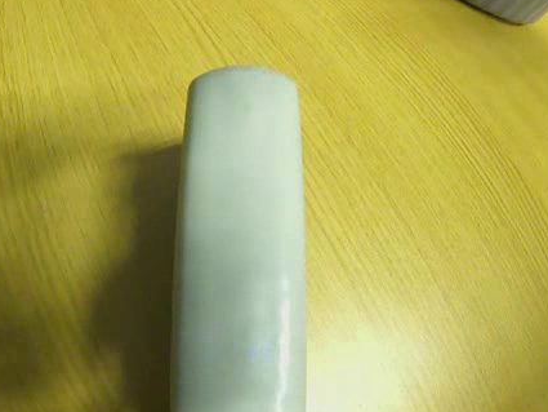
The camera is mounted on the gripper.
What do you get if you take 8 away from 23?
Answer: It's 15.
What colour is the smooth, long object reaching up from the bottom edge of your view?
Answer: It is a pale greenish white.
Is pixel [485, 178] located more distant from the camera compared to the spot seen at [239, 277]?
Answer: yes
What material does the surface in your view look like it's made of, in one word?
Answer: Wood
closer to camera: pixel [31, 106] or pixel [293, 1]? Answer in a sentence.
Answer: In this photo, of pixel [31, 106] and pixel [293, 1], the one closer to the camera is pixel [31, 106].
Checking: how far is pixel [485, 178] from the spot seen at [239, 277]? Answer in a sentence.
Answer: The 3D distance between pixel [485, 178] and the spot seen at [239, 277] comes to 0.170 m.
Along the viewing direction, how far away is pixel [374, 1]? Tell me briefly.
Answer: Pixel [374, 1] sits 0.257 m from the camera.
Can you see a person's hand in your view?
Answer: No, there is no hand in view.
